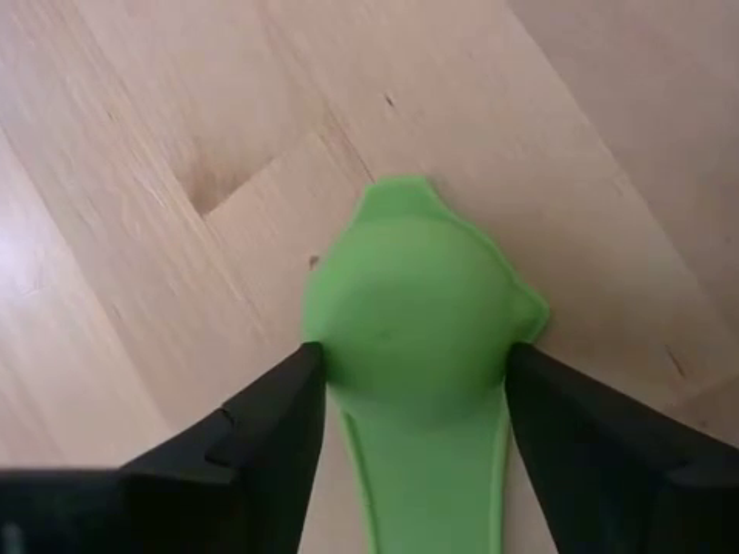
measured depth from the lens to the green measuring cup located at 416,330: 99 mm
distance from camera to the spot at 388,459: 118 mm
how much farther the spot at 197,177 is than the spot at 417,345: 42 mm
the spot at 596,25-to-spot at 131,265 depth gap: 46 mm
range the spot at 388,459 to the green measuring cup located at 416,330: 38 mm
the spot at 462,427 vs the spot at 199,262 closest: the spot at 462,427
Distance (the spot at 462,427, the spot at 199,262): 85 mm
